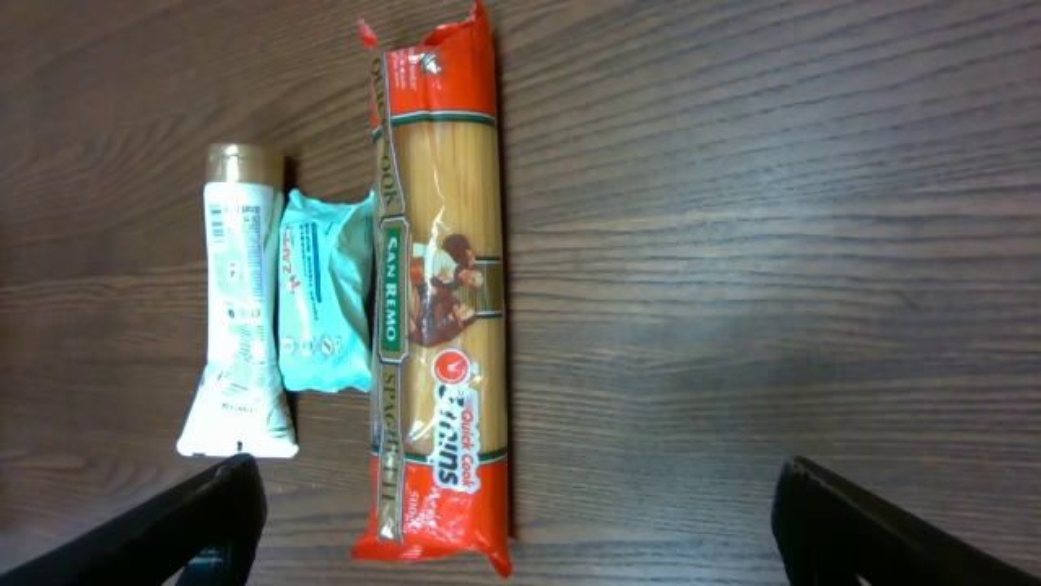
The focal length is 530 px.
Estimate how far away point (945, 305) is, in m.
0.223
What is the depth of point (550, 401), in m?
0.295
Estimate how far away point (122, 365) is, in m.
0.452
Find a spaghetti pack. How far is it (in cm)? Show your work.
Position in the image: (439, 515)
Edges: (376, 290), (503, 287)
Size in pixels = √((503 - 376)² + (290 - 287)²) = 127 px
Actual size ≈ 7.1 cm
Distance = focal length · actual size / size in pixels = 530 · 7.1 / 127 = 29.6 cm
